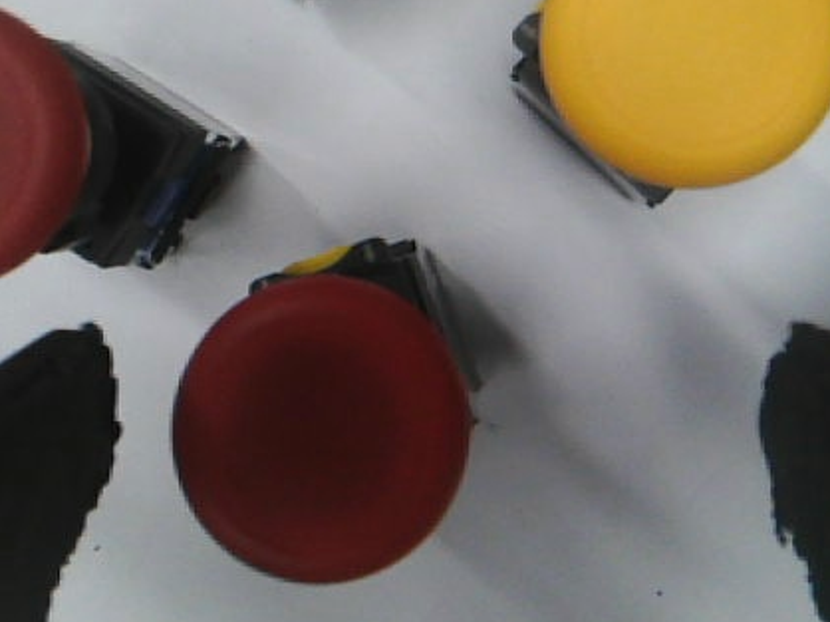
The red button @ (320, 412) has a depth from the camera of 122 millimeters.
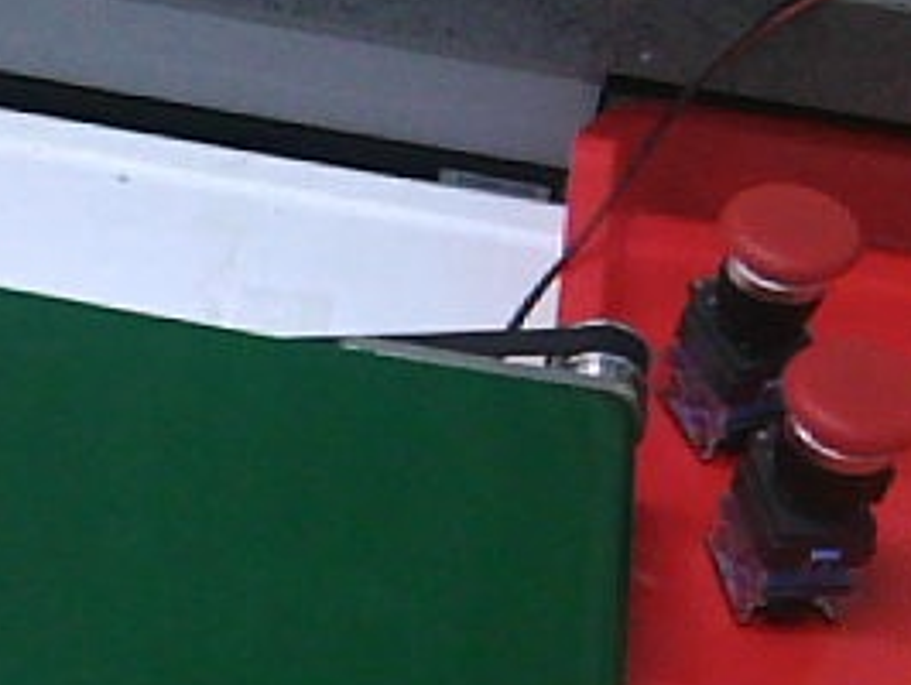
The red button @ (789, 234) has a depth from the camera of 457 millimeters.
